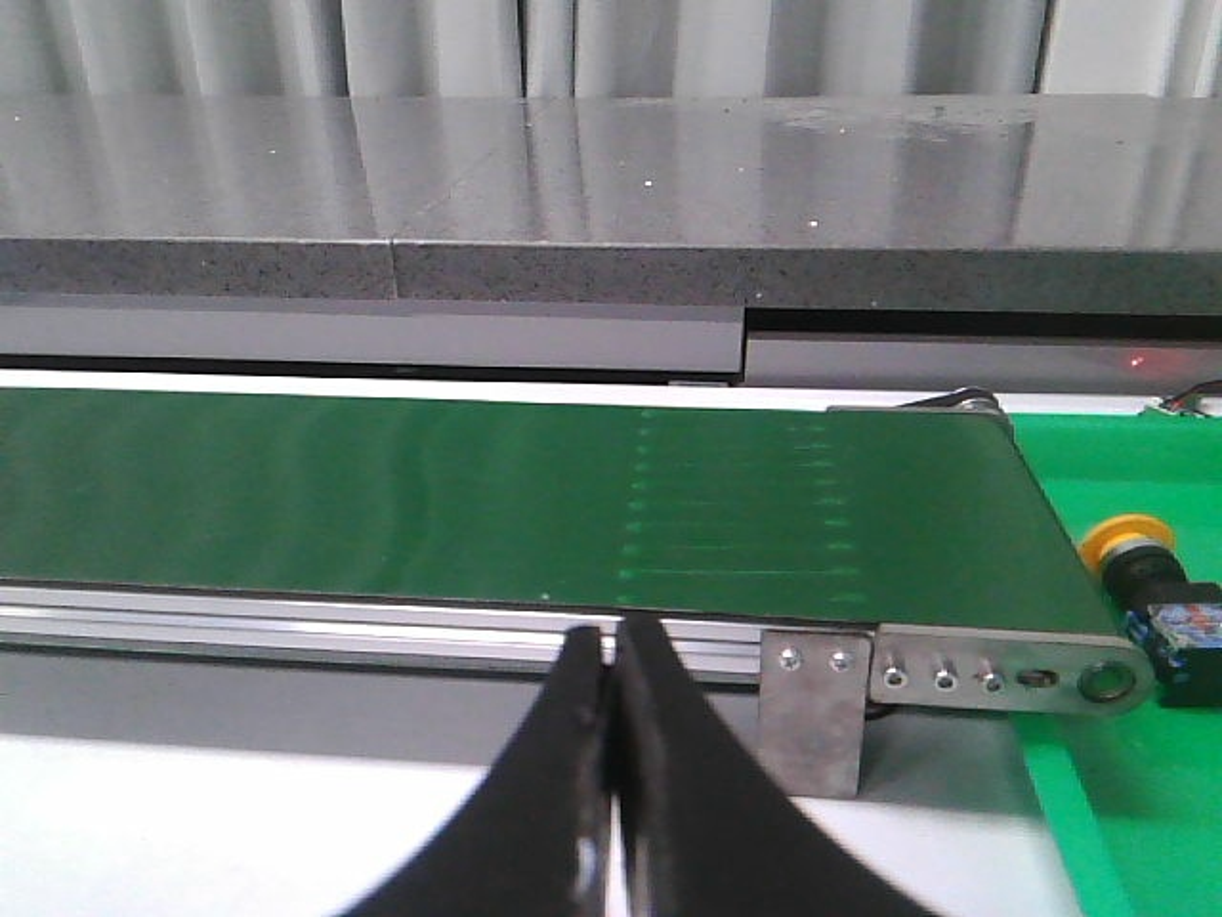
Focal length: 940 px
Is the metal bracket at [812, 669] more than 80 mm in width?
no

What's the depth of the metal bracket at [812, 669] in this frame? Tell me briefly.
The metal bracket at [812, 669] appears at a camera distance of 296 mm.

